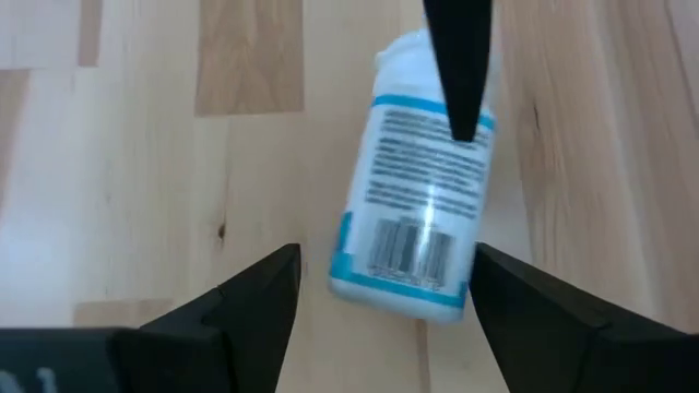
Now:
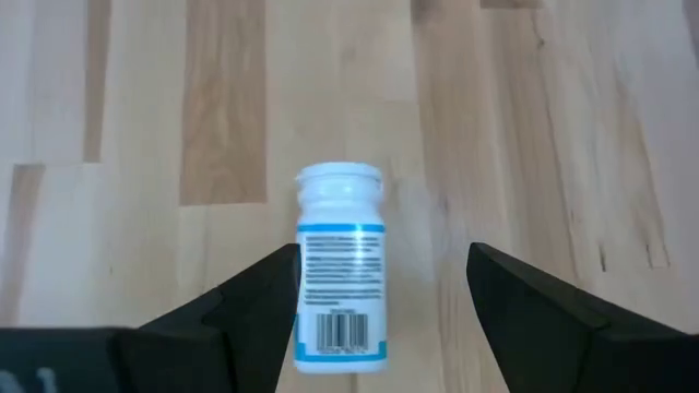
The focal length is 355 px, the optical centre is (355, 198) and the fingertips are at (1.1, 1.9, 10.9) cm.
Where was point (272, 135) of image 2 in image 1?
[309, 31]
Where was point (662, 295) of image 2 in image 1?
out of view
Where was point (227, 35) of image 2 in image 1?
out of view
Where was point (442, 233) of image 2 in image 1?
[529, 142]
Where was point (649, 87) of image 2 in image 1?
out of view
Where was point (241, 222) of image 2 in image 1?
[273, 135]
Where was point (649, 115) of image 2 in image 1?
out of view
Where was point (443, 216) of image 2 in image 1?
[532, 125]
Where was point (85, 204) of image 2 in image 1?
[80, 117]
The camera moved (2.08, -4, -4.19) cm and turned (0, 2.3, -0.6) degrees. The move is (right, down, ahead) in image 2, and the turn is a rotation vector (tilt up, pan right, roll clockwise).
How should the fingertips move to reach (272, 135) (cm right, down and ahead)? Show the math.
In image 1: (309, 31)
Lens distortion: small
Corrected for the turn = (309, 31) rotated by (0, -2.3, 0.6) degrees = (296, 29)
Disparity in y = 29 − 135 = -106 px
Pixels from centre = 29 − 198 = -169 px
Depth = (focal length × move down − pixels from centre × move ahead) / disparity = (355 × (-4) − (-169) × (-4.19)) / (-106) = (-1420 − 708.11) / (-106) = -2128.11 / (-106) = 20.1 cm
Right of the camera = (x − centre x) × depth / focal length = (272 − 355) × 20.1 / 355 = -4.7 cm
Down from the camera = (y − centre y) × depth / focal length = (135 − 198) × 20.1 / 355 = -3.6 cm
From the fingertips = (right, down, depth) − fingertips = (-4.7, -3.6, 20.1) − (1.1, 1.9, 10.9) = (-5.8, -5.5, 9.2) cm
Between the fingers? no
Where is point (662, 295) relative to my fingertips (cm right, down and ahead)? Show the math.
In image 1: out of view, so can't triangulate
Depth ≈ 18.9 cm
Right of the camera ≈ 16.5 cm
Down from the camera ≈ 5.2 cm
From the fingertips = (right, down, depth) − fingertips = (16.5, 5.2, 18.9) − (1.1, 1.9, 10.9) = (15.4, 3.3, 8.0) cm
Between the fingers? no
